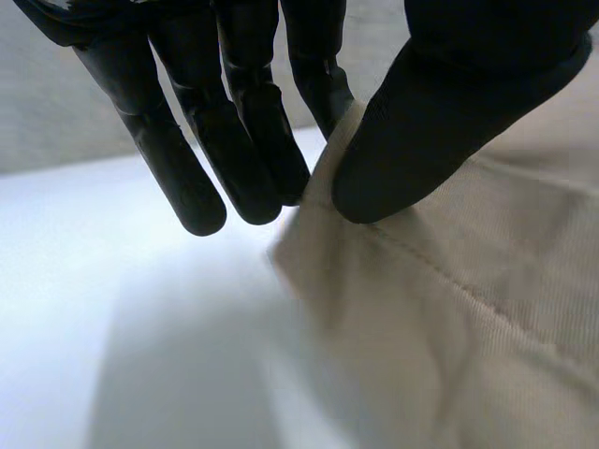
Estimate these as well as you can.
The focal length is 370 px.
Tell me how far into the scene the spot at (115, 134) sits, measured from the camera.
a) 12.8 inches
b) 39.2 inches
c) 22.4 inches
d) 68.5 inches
c)
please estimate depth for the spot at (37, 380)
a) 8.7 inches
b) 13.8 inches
a)
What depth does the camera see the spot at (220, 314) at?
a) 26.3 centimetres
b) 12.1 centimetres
a)
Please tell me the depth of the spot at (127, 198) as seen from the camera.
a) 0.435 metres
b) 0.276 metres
a)
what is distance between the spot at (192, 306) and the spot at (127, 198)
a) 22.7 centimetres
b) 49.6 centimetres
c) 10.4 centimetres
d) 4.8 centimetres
a)
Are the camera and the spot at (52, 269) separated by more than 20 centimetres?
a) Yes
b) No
a)
